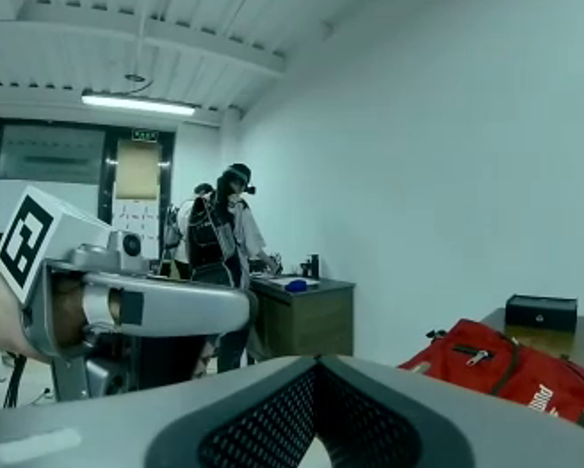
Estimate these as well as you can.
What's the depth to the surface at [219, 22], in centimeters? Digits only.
199.5
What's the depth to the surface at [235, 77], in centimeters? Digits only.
287.9
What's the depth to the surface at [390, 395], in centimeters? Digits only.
7.0
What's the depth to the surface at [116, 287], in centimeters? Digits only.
14.8
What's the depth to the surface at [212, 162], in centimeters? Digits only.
390.5
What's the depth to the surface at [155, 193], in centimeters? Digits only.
372.7
